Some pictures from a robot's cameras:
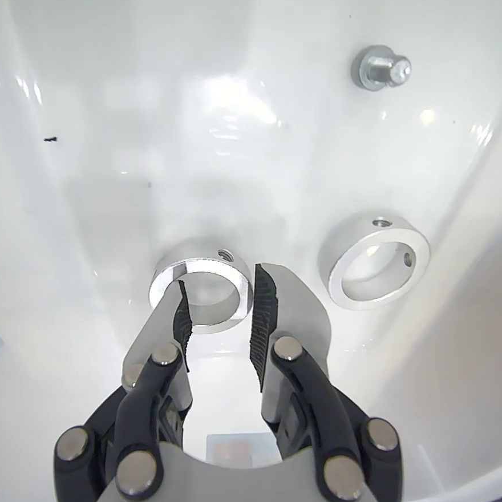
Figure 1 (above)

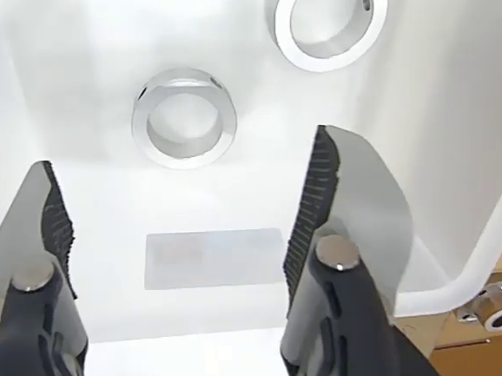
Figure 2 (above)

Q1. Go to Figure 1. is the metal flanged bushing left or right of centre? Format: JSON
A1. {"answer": "right"}

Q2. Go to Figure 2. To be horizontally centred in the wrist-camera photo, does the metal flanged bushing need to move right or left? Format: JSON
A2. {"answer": "right"}

